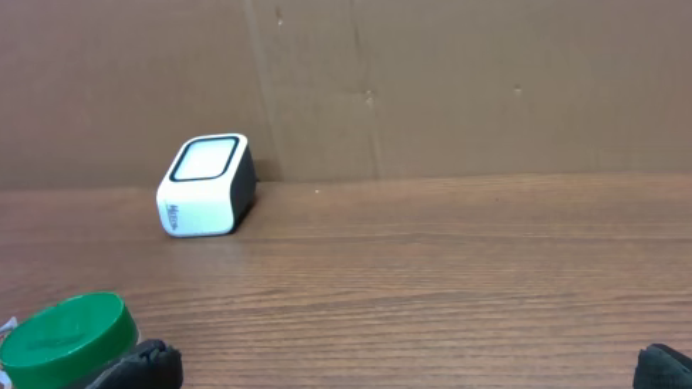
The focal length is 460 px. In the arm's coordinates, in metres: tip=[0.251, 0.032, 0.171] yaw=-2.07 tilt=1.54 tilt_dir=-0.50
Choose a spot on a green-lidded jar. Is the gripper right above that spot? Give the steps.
Green-lidded jar: at (77, 334)
Spot straight below the gripper: below the picture
Offset right in the picture ≈ -0.215 m
Offset up in the picture ≈ 0.138 m
Picture right, in the arm's axes = (cos(yaw), sin(yaw)) = (cos(-2.07), sin(-2.07)) = (-0.479, -0.878)
Picture up, in the arm's axes = (-sin(yaw), cos(yaw)) = (0.878, -0.479)
Move = offset right * picture right + offset up * picture up = -0.215 * (-0.479, -0.878) + 0.138 * (0.878, -0.479) = (0.224, 0.123) m
Goal = tip + move = (0.251, 0.032) + (0.224, 0.123) = (0.475, 0.155) m
Distance to move = sqrt(0.224^2 + 0.123^2) = 0.256 m
Lined up (within 0.02 m)? 0.256 >= 0.02, so no
